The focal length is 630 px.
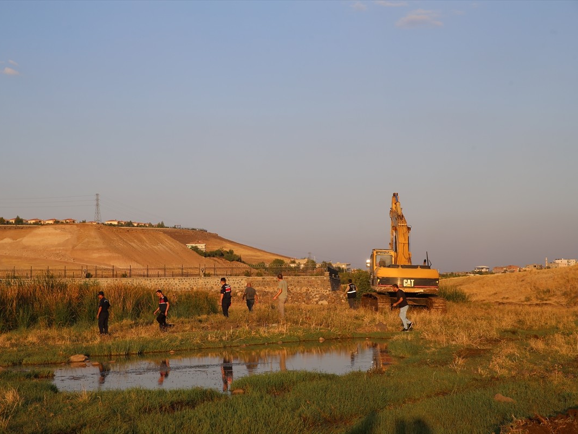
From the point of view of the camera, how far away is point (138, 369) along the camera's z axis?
14081mm

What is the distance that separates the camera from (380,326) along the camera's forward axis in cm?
2178

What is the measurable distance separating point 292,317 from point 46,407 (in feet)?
47.7

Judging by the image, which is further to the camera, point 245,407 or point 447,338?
point 447,338

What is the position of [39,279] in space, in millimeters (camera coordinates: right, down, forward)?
(-10824, 2716, 26851)

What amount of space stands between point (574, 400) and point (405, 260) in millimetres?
20373

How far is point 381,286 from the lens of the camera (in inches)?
1076

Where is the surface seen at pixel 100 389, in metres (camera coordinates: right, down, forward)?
(-3.46, 3.16, 11.38)

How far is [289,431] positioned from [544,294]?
38782 mm

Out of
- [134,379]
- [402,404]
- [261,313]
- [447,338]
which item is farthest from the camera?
[261,313]

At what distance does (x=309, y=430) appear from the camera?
834cm

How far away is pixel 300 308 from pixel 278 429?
22.1 m

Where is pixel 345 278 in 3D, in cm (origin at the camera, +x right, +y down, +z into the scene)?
(553, 605, 6152)

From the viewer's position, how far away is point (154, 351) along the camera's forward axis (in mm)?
16966

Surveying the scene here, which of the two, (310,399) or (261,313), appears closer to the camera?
(310,399)

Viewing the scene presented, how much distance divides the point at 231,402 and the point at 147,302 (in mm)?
17878

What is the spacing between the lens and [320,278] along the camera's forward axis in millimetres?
53639

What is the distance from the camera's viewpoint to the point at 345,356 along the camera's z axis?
16.1 meters

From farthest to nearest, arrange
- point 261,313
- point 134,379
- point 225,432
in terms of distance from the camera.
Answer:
point 261,313 → point 134,379 → point 225,432

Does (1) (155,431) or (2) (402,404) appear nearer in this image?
(1) (155,431)

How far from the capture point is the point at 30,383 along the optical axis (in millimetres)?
11439

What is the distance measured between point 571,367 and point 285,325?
9813 mm

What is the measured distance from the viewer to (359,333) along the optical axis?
20401mm
